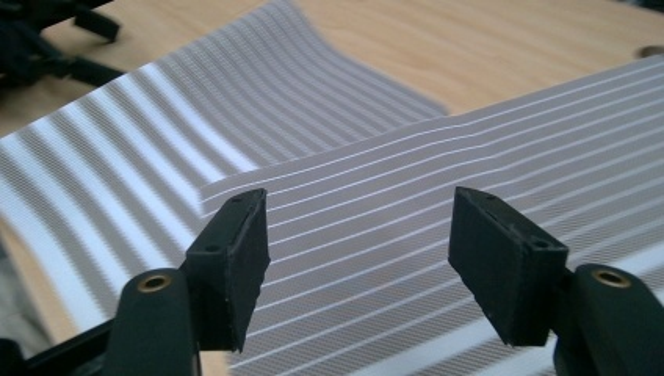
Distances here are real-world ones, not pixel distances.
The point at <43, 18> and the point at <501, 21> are 463 mm apart.
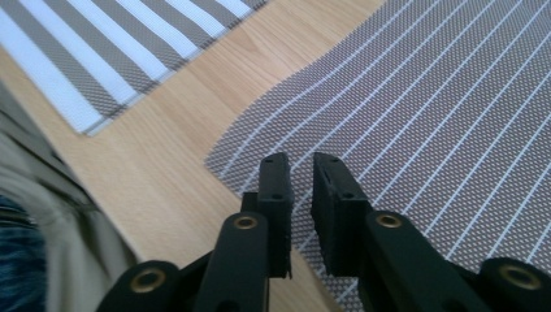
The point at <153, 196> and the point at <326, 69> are 122 mm apart.
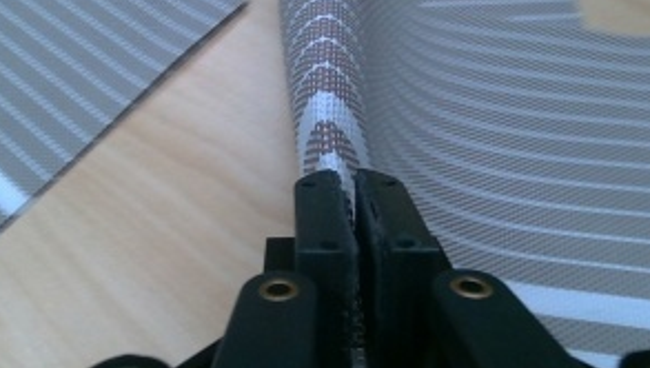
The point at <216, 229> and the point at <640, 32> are 248 mm apart.
